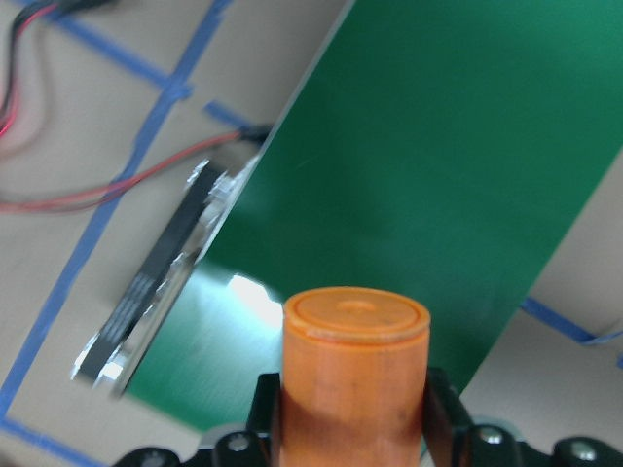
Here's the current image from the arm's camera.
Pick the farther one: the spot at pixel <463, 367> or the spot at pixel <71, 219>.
The spot at pixel <71, 219>
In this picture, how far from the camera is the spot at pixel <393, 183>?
Roughly 204mm
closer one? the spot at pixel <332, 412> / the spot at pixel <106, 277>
The spot at pixel <332, 412>
